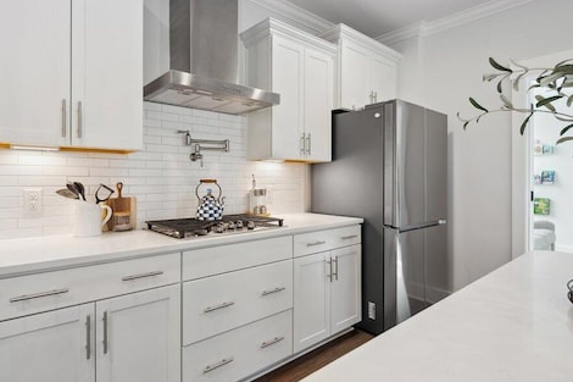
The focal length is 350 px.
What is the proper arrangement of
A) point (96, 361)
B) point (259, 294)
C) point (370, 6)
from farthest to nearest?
point (370, 6) → point (259, 294) → point (96, 361)

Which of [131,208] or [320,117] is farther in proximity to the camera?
[320,117]

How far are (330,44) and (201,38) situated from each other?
121 centimetres

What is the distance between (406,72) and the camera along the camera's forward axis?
374 cm

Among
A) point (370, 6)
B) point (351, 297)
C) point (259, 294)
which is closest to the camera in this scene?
point (259, 294)

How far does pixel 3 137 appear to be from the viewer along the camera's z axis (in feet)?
5.05

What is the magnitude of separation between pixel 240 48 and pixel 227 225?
5.28 feet

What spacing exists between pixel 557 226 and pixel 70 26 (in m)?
6.44

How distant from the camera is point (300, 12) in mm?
3286

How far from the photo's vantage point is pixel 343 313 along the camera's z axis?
8.74ft

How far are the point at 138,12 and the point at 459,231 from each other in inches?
126

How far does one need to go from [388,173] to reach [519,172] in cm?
127

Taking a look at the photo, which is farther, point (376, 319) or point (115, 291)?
point (376, 319)

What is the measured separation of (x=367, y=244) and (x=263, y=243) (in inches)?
41.5

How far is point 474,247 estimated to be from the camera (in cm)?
333

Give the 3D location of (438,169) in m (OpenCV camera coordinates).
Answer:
(1.34, -0.19, 3.16)

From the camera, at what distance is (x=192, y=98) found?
228cm

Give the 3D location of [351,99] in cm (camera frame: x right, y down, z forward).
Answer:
(58, -82, 320)

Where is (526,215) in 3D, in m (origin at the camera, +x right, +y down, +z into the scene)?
(2.01, 0.21, 3.02)

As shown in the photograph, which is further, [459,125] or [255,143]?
[459,125]

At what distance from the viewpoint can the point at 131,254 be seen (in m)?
1.54

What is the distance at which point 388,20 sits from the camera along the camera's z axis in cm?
352

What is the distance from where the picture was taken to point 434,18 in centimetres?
353
